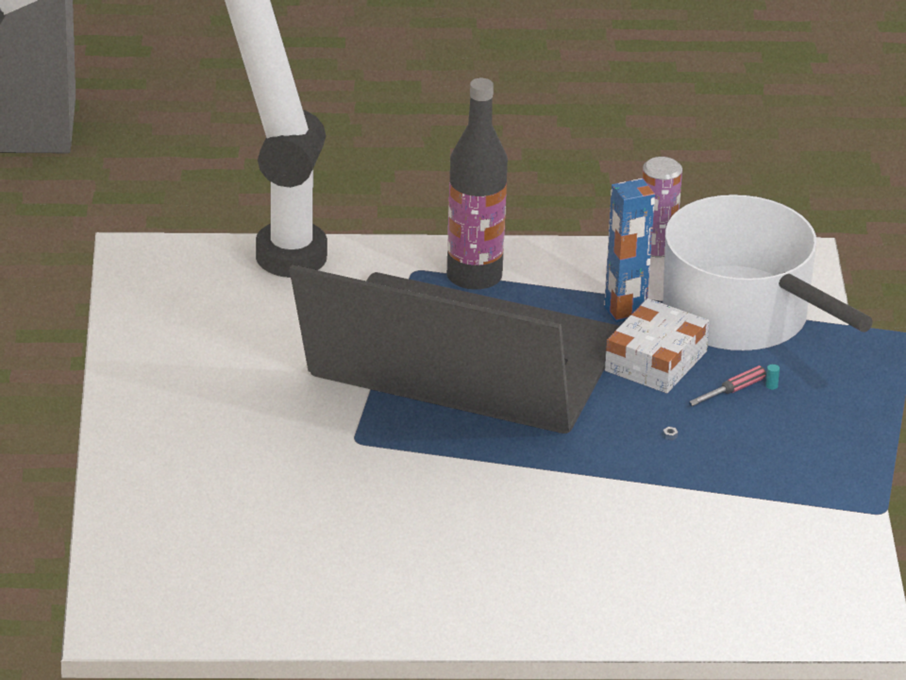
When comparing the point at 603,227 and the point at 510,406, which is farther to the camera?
the point at 603,227

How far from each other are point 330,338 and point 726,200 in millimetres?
610

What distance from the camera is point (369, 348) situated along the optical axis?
4984 mm

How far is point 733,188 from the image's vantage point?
7103mm

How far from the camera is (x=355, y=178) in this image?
23.272 ft

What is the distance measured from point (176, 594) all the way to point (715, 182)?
8.558 feet

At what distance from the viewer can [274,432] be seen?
4.980 meters

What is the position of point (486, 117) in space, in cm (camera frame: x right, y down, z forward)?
(4.4, -29.2, 512.1)

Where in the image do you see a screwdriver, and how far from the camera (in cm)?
(734,384), 506.6 cm

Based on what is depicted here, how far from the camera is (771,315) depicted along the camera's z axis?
5130 millimetres

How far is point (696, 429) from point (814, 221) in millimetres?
2068

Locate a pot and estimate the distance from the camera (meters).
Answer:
(746,271), 5.296 meters

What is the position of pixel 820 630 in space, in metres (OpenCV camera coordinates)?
(0.442, 0.349, 4.690)

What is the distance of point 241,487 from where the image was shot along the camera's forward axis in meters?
4.884

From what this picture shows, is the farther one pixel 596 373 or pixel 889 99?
pixel 889 99

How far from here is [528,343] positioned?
485.6cm

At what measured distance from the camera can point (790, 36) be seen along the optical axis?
7545mm

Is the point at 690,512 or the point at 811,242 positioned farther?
the point at 811,242

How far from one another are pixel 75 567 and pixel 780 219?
1.116 meters
